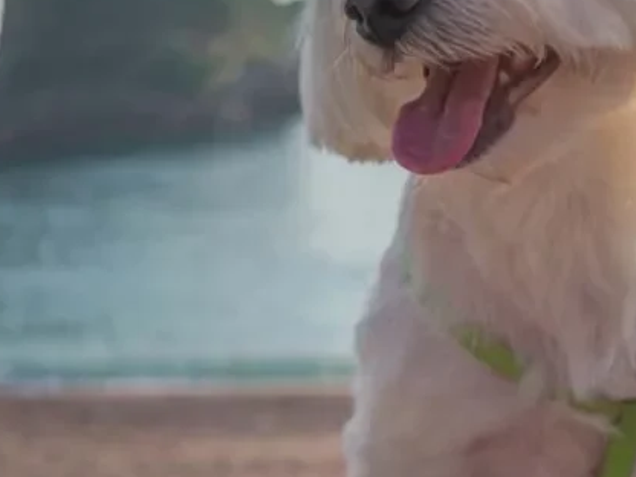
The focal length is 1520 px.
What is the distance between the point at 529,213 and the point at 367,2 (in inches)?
6.5

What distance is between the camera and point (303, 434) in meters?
1.96

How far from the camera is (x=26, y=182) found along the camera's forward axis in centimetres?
257

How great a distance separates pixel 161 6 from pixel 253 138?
29 centimetres

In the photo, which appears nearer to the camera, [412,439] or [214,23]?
[412,439]

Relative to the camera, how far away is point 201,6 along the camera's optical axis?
8.23 feet

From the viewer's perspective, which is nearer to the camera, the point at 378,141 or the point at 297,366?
the point at 378,141

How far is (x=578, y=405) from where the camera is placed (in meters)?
0.88

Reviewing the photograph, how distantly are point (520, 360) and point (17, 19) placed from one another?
182 centimetres

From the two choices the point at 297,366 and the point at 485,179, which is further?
the point at 297,366

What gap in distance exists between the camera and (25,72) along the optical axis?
256cm

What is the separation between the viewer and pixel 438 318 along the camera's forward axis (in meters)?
0.91

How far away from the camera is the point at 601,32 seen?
836mm

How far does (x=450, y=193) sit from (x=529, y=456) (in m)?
0.17

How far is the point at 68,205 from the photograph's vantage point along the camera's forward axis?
2.58 metres

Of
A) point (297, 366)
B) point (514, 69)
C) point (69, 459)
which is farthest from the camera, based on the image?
point (297, 366)

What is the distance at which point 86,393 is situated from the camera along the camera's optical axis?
7.45 ft

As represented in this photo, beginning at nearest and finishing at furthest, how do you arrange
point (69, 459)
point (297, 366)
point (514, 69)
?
point (514, 69) → point (69, 459) → point (297, 366)

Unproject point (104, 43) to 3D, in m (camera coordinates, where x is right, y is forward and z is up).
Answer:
(-0.36, 2.59, 0.33)

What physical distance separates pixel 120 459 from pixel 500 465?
1067 millimetres

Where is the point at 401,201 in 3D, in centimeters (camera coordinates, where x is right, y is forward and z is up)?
(6, 101, 2)

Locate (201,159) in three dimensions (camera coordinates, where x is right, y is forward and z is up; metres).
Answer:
(-0.19, 2.55, 0.13)

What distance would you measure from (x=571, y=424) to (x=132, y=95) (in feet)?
5.84
